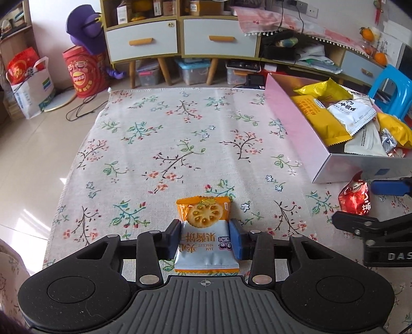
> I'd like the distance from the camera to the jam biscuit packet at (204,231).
About 0.141m.
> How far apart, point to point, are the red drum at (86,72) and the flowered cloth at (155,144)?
Straight line: 1.080m.
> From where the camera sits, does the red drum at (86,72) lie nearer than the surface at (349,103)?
No
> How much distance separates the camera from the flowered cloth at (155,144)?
Somewhere near 0.233m.
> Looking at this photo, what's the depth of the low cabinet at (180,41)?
0.763m from the camera.
